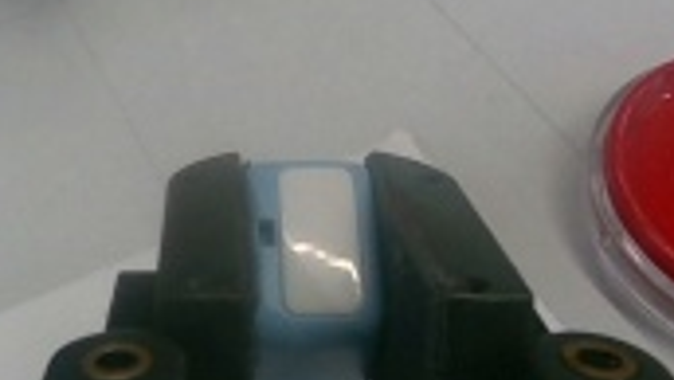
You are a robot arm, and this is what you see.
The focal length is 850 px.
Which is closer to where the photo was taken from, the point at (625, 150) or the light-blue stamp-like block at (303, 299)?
light-blue stamp-like block at (303, 299)
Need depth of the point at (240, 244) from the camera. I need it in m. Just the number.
0.083
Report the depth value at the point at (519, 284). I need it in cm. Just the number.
7.9
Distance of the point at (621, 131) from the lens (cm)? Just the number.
19.6
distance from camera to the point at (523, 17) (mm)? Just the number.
241
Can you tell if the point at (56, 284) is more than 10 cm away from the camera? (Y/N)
Y
